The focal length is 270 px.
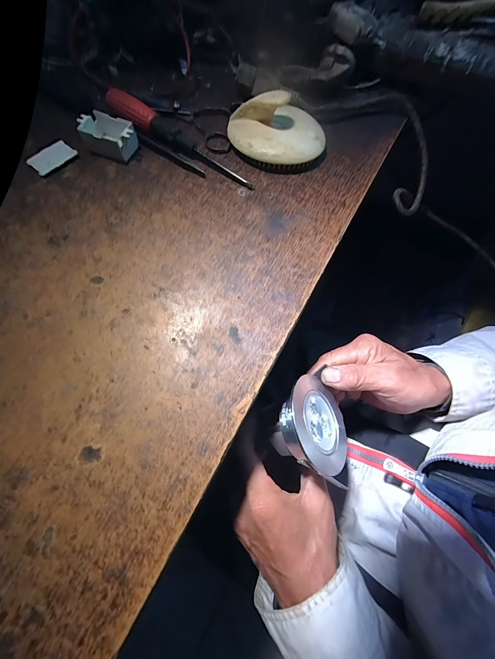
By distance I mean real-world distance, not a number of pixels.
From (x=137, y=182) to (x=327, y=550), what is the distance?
0.355 metres

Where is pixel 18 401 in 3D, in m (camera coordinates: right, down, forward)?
(-0.152, 0.048, 0.181)

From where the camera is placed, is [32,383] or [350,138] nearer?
[32,383]

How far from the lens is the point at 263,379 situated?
0.193m

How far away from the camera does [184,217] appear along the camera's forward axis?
23.9 centimetres

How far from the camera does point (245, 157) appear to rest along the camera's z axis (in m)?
0.259

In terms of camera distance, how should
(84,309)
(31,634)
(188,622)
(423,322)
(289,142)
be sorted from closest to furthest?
(31,634) < (84,309) < (289,142) < (188,622) < (423,322)

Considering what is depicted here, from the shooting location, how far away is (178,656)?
690mm

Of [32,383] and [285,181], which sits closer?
[32,383]

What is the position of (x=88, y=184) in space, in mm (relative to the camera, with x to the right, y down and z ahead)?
(-144, -132, 248)

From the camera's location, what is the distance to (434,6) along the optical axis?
276mm

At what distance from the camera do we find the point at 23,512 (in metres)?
0.161

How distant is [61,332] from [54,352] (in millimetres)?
15

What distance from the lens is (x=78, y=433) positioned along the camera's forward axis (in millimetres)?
177

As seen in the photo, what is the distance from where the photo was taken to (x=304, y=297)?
0.215m

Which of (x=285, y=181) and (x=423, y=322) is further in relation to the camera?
(x=423, y=322)

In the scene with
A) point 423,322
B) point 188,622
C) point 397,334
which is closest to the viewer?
point 188,622

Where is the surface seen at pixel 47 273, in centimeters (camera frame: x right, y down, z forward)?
(-15.9, -4.4, 21.8)

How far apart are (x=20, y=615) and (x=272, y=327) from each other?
0.709 ft

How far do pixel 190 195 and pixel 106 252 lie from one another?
0.090 m

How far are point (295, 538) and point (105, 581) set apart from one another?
13.5 cm

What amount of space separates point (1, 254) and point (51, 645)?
0.257 meters

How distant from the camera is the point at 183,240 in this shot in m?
0.231
